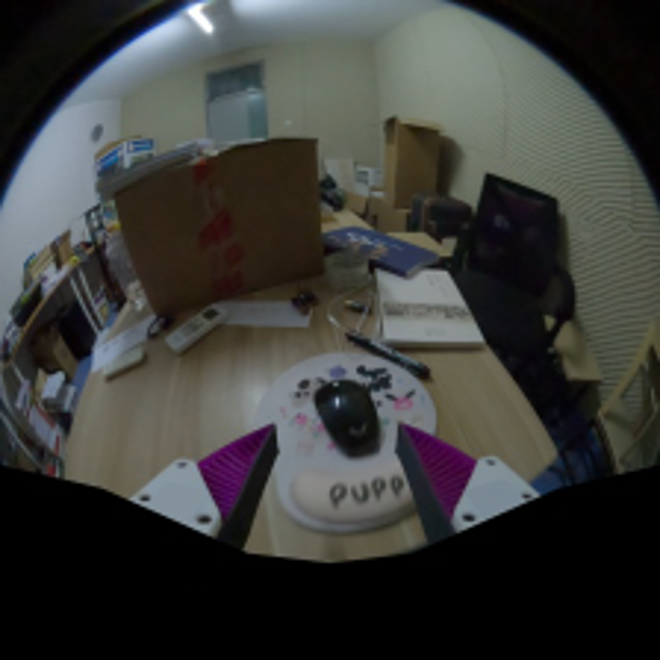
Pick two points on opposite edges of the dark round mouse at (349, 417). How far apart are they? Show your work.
Physical size ≈ 5.5 cm
Opposite edges: (327, 429), (372, 406)
Apparent size = √((372 − 327)² + (429 − 406)²) = 51 px
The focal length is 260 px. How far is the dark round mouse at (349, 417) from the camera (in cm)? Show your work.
Distance = focal length × physical size ÷ apparent size = 260 × 5.5 ÷ 51 = 28.0 cm
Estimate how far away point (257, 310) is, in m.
0.498
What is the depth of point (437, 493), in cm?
7.8
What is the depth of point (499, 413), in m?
0.285
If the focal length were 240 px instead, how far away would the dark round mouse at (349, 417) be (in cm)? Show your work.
Distance = focal length × physical size ÷ apparent size = 240 × 5.5 ÷ 51 = 25.9 cm
